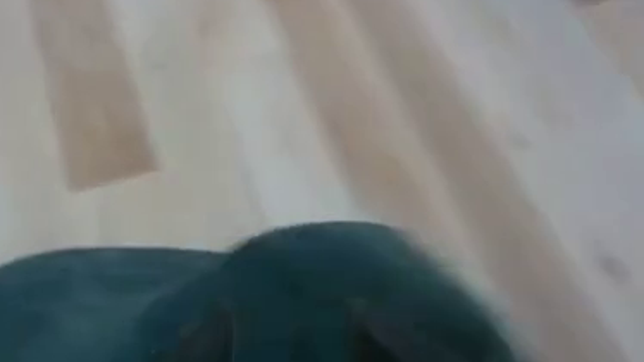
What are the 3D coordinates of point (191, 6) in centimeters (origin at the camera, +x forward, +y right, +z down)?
(34.0, -7.9, -10.6)

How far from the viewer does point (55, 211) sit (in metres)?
0.263

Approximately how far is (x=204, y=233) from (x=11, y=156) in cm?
11.3

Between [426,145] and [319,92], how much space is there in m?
0.064

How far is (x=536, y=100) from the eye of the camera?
1.082ft

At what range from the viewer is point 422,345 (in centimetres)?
8.5

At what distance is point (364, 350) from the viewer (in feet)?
0.302

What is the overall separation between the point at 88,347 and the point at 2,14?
231mm

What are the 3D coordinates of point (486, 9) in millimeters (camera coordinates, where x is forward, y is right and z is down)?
(361, 96, -102)

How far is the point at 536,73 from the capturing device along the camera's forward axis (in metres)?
0.340

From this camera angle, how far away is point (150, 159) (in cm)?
28.4

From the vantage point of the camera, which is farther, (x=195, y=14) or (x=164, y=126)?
(x=195, y=14)

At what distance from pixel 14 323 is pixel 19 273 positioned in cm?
2.6

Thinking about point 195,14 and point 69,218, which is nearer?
point 69,218

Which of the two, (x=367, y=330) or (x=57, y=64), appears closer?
(x=367, y=330)

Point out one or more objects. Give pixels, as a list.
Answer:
- crown (284, 281)

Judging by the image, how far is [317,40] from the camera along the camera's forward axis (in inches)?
13.22

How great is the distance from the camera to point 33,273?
0.220m
